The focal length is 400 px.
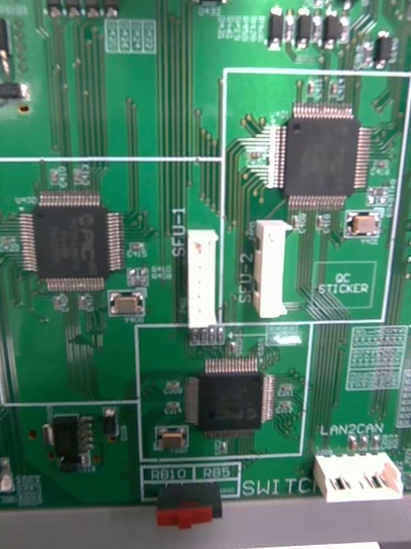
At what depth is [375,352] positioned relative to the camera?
0.062 m

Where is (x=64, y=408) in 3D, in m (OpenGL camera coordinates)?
(-0.021, -0.020, -0.060)

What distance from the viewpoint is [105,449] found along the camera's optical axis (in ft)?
0.206

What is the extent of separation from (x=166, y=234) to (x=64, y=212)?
14 mm

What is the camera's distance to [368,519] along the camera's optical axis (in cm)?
7.1

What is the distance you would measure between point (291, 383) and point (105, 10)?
5.7 centimetres

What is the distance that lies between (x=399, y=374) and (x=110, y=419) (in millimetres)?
45

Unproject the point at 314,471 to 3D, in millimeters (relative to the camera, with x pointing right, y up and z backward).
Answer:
(18, -32, -66)

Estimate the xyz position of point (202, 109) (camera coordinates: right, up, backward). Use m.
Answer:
(0.000, 0.021, -0.049)

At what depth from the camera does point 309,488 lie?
2.68 inches

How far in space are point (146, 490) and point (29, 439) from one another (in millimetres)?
21

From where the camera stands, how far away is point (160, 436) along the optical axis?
6.3cm

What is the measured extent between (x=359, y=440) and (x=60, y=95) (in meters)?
0.068

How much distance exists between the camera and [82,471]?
2.50 inches

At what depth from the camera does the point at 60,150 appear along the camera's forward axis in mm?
49

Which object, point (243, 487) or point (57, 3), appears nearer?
point (57, 3)

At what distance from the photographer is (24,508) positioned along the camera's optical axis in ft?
0.212

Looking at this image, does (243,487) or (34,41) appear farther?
(243,487)

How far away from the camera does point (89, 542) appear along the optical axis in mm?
68

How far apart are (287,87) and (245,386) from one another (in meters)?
0.042
